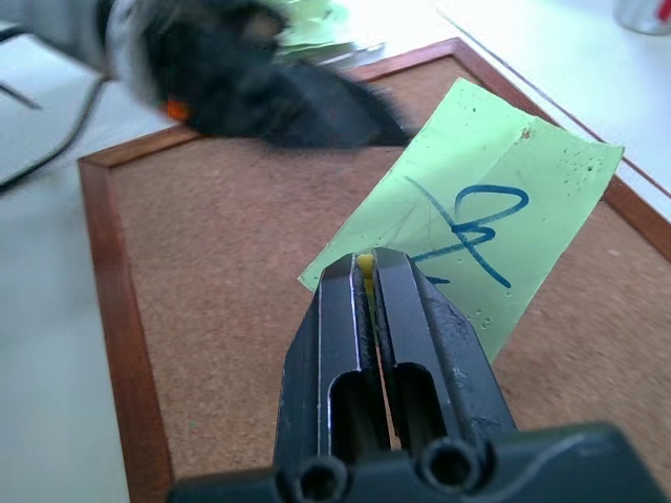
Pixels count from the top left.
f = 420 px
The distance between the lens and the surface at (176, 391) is 0.19 metres.
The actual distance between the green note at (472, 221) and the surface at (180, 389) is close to 0.15 metres.
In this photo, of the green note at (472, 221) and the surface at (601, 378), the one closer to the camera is the green note at (472, 221).
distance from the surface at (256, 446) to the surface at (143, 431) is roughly 0.05 metres
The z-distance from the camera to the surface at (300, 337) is 0.07 metres.
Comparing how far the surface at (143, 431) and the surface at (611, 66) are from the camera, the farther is the surface at (611, 66).
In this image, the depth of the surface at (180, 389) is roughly 0.19 metres.
